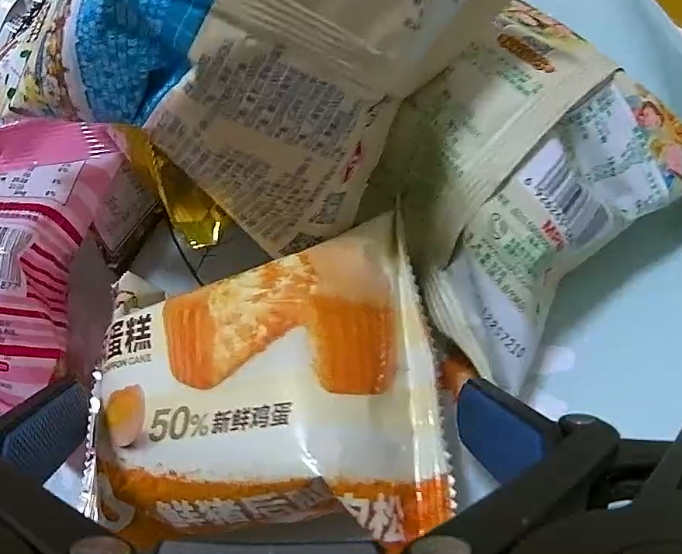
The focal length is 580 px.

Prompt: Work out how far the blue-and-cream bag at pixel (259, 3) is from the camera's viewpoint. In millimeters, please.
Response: The blue-and-cream bag at pixel (259, 3) sits 102 mm from the camera.

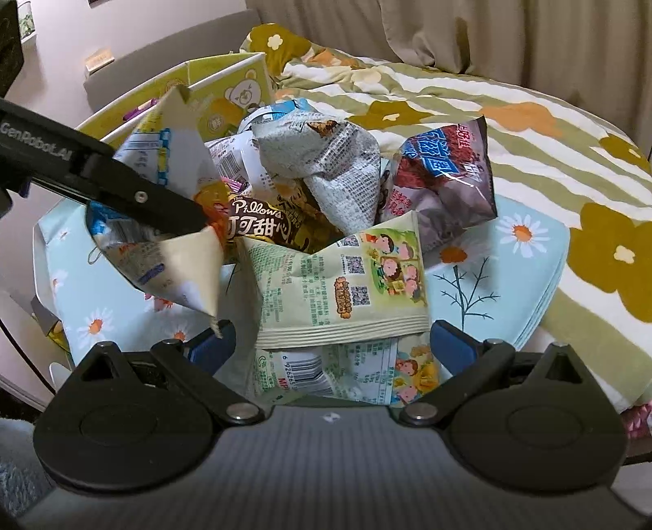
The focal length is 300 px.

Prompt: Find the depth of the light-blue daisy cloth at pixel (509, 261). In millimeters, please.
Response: From the viewpoint of this photo, the light-blue daisy cloth at pixel (509, 261) is 212 mm away.

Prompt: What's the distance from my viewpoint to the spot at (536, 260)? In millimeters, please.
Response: From the viewpoint of this photo, the spot at (536, 260) is 204 mm away.

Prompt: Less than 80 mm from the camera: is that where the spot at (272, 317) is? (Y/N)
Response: N

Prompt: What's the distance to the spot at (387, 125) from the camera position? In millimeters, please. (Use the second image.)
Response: The spot at (387, 125) lies at roughly 752 mm from the camera.

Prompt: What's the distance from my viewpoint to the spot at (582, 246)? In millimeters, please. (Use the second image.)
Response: In camera coordinates, the spot at (582, 246) has a depth of 399 mm.

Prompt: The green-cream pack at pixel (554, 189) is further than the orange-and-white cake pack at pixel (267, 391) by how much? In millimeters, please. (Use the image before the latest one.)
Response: The green-cream pack at pixel (554, 189) sits deeper in the scene than the orange-and-white cake pack at pixel (267, 391), by 31 mm.

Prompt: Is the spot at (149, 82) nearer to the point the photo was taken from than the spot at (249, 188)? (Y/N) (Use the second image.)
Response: N

